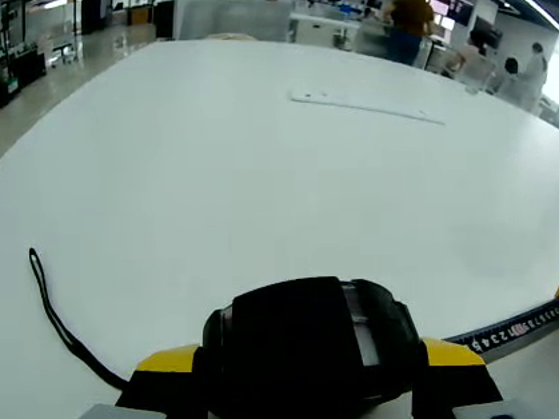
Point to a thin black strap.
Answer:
(60, 318)

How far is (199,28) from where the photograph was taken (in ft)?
3.229

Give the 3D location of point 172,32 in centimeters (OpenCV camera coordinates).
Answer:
(-222.2, -338.7, 448.2)

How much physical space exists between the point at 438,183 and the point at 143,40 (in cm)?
545.2

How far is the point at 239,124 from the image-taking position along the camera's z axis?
35.0 cm

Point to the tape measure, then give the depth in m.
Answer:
(310, 338), 0.074 m

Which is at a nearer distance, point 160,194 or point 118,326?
point 118,326

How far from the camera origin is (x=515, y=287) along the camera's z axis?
0.186 meters

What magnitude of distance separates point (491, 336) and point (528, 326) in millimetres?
48

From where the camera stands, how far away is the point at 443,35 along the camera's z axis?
10.906 feet

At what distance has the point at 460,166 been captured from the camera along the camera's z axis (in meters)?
0.339

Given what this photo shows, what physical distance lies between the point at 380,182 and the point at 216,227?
0.174 metres

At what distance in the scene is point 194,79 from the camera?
48.1 cm

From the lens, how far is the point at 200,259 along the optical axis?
0.642 ft

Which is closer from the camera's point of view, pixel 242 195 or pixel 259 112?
pixel 242 195

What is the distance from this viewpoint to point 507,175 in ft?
1.124

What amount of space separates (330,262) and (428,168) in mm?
210

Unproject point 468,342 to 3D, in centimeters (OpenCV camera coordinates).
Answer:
(12.3, 9.1, 14.3)
